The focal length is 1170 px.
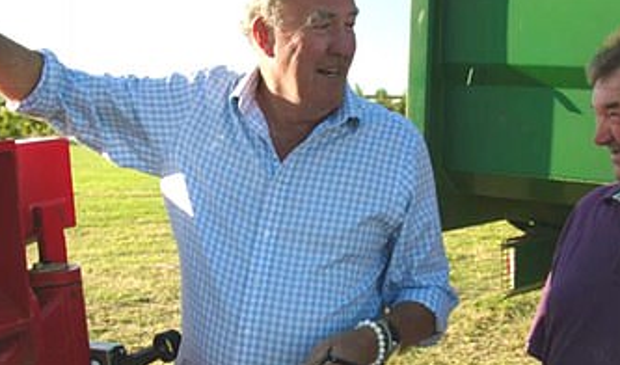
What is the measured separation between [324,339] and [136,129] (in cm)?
58

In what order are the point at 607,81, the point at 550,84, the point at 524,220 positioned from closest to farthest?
the point at 607,81 < the point at 550,84 < the point at 524,220

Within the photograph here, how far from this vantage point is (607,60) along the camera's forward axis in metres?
2.03

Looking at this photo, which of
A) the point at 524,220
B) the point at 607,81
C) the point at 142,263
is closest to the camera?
the point at 607,81

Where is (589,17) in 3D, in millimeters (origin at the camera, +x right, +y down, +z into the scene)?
(792, -467, 3316)

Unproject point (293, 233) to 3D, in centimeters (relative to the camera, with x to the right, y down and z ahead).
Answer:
(-3, 10, 218)

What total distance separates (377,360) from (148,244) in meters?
8.86

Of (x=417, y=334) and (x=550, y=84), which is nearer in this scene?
(x=417, y=334)

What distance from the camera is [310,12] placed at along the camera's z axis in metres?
2.17

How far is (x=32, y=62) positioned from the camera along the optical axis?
2.23 m

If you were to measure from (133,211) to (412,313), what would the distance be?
485 inches

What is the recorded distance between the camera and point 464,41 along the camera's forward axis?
3.61m

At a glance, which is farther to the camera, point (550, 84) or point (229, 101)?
point (550, 84)

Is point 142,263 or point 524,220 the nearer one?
point 524,220

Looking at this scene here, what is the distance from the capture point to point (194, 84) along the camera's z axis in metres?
2.36

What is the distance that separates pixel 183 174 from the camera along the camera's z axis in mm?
2295

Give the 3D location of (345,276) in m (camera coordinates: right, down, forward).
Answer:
(0.07, 0.18, 2.21)

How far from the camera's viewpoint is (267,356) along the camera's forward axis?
216 cm

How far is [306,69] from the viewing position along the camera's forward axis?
219cm

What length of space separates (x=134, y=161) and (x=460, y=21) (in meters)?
1.54

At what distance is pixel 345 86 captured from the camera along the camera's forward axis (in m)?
2.25

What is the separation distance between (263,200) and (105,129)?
38cm

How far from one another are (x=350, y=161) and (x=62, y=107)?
0.58 m
